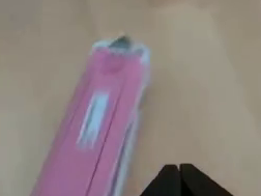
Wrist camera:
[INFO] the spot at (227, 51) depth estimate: 26.5 cm
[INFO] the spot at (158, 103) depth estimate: 24.9 cm
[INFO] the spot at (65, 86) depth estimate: 25.7 cm
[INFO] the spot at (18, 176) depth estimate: 23.0 cm
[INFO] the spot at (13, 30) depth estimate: 27.9 cm
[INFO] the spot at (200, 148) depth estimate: 23.3 cm
